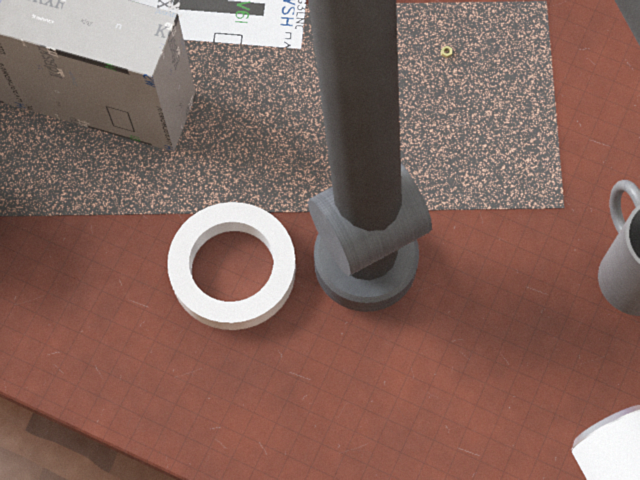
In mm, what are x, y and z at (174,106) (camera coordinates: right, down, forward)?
(-131, -121, 1130)

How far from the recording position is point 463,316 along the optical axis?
1.120 m

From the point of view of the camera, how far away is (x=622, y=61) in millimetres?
1207

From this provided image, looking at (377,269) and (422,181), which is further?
(422,181)

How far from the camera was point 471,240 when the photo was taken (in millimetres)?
1145

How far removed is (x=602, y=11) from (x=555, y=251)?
257 millimetres

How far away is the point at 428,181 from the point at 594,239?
0.161 metres

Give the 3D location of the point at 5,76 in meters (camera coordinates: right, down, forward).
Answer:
(-0.284, -0.148, 1.131)

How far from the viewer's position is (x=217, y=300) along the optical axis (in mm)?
1100

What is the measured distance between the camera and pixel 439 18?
1.223 metres

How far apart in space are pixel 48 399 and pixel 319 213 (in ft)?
0.990

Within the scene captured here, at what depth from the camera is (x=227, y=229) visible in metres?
1.143

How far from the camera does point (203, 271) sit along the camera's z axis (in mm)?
1137

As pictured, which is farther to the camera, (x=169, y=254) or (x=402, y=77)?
(x=402, y=77)

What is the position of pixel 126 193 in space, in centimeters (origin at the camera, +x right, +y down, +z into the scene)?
(-18.0, -4.3, 116.2)

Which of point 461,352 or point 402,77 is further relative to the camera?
point 402,77

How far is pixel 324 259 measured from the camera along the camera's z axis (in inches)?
43.42

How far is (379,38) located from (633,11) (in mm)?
362

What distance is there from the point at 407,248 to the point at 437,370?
111 mm

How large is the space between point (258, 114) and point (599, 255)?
0.344 metres

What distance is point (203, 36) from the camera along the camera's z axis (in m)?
1.218
